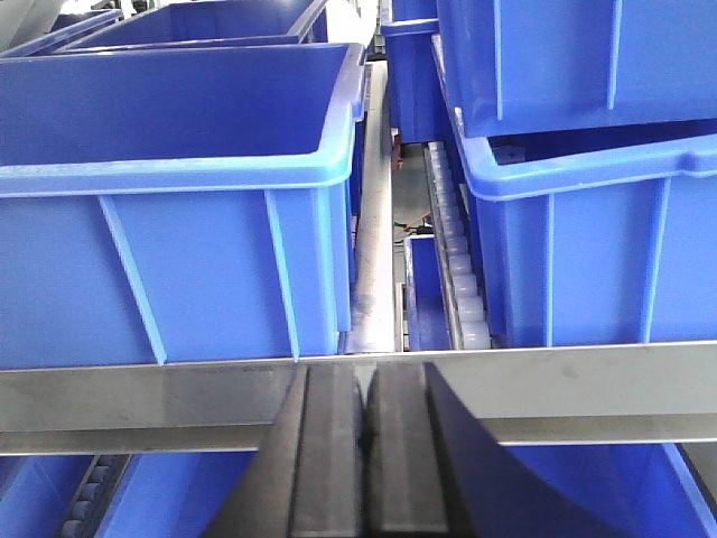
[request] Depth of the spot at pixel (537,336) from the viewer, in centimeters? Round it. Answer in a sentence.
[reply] Measured from the camera, the spot at pixel (537,336) is 39cm away.
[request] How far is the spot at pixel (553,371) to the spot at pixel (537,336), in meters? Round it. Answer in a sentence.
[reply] The spot at pixel (537,336) lies at a distance from the spot at pixel (553,371) of about 0.03m.
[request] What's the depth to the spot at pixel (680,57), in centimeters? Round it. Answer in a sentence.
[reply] Seen from the camera, the spot at pixel (680,57) lies at a depth of 33cm.
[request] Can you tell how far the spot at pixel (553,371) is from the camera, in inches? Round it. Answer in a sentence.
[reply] The camera is separated from the spot at pixel (553,371) by 15in.
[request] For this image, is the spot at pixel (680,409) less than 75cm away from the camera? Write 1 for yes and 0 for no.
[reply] 1
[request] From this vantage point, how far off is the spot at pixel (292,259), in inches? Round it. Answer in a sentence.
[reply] The range from the camera to the spot at pixel (292,259) is 14in.
